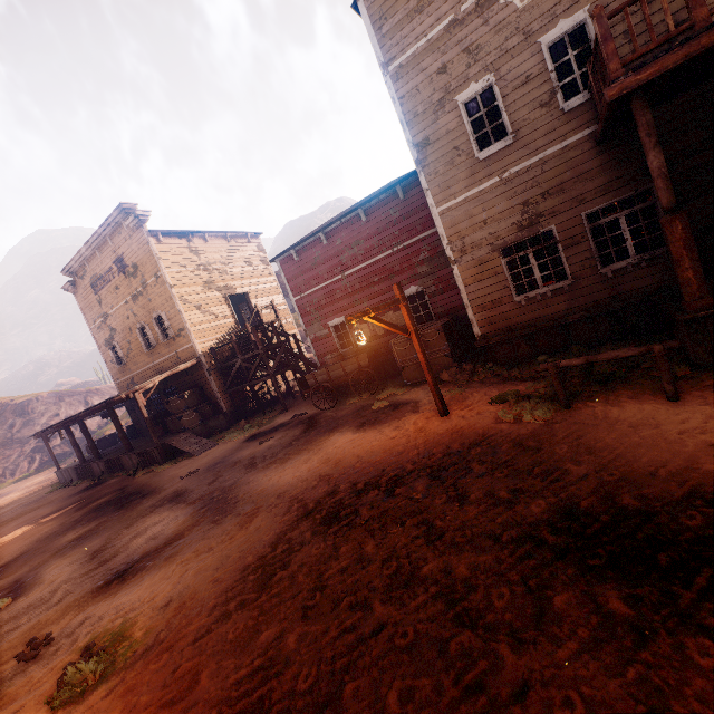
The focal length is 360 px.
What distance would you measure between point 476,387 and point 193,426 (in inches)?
556

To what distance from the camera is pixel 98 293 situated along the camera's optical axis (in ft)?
73.3

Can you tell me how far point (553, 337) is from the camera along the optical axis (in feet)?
32.1

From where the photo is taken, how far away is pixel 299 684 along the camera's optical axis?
3.29 meters

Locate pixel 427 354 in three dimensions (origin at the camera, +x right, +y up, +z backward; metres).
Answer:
(2.48, 0.10, -12.50)

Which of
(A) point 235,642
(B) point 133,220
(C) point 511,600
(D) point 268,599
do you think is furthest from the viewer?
(B) point 133,220

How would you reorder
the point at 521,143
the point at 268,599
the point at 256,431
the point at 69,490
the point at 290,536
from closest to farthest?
1. the point at 268,599
2. the point at 290,536
3. the point at 521,143
4. the point at 256,431
5. the point at 69,490

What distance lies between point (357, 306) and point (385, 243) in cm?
293

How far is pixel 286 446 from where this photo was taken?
1152cm

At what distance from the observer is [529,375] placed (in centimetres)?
916

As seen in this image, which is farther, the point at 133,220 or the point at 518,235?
the point at 133,220

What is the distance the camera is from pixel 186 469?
13.8 metres

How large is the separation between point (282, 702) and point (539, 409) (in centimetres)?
576

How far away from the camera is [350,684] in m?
3.09

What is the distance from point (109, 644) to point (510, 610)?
536 cm

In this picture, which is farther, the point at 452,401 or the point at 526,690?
the point at 452,401

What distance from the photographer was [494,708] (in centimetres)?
255

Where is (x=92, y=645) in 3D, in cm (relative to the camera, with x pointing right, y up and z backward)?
(-372, -405, -501)

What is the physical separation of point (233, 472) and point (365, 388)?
649 cm

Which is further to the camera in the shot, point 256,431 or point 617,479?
point 256,431

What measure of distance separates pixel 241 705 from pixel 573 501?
4055 mm

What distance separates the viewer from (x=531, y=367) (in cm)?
944

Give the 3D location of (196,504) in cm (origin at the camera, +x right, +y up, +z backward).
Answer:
(-417, -385, -930)
